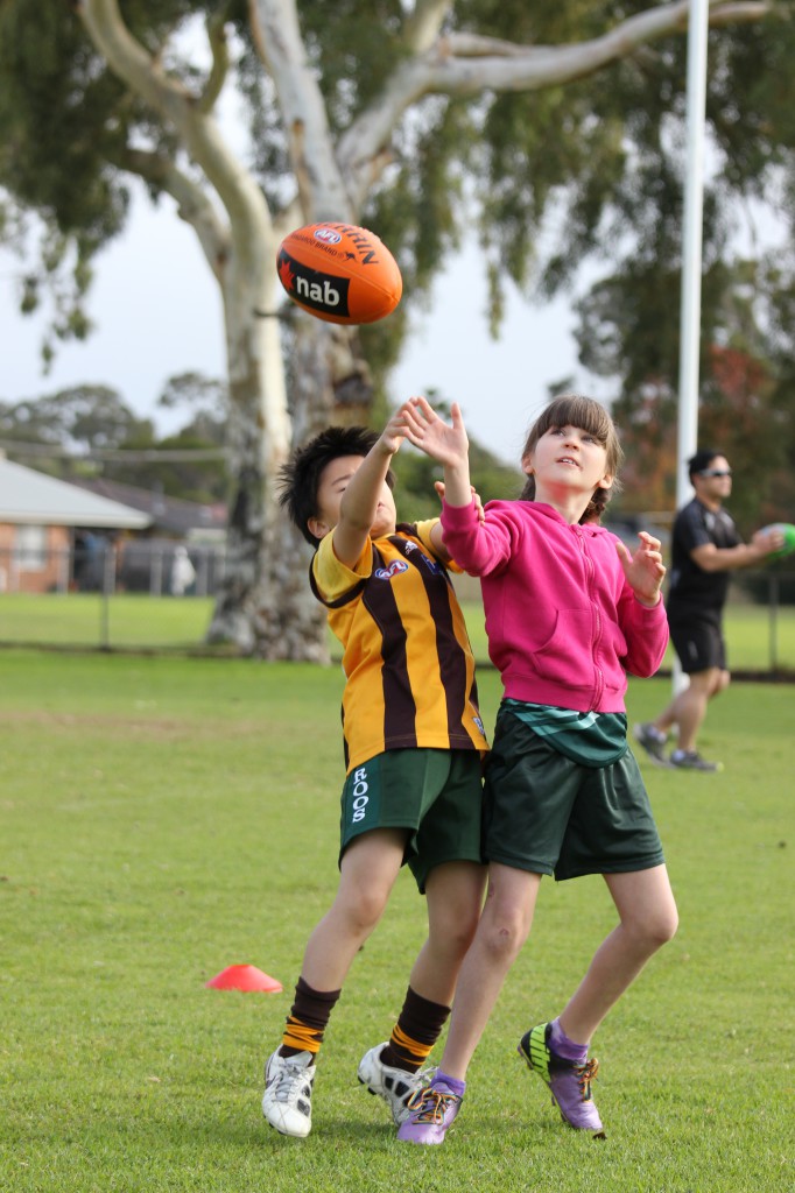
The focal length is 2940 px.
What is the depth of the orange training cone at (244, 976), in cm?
971.9
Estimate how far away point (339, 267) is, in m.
8.359
